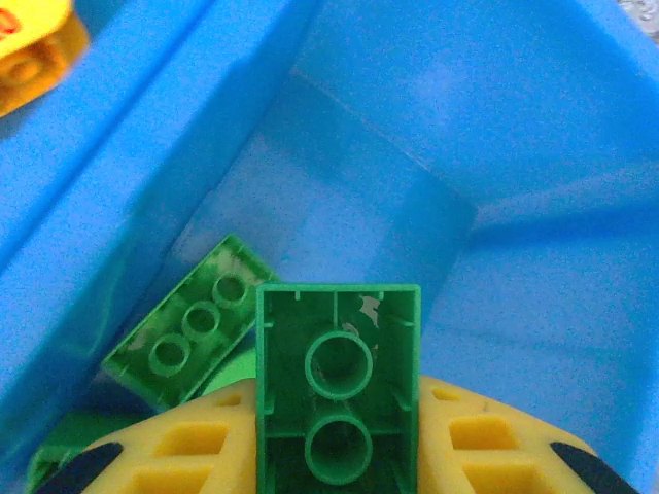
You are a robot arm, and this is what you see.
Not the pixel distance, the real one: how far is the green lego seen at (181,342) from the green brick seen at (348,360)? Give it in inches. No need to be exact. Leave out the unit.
3
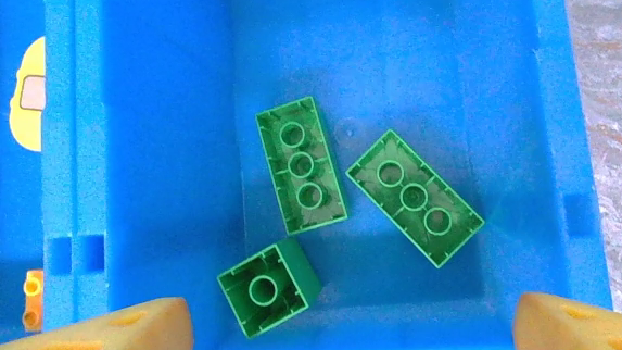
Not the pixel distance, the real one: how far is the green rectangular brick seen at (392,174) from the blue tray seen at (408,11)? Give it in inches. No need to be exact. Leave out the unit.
4
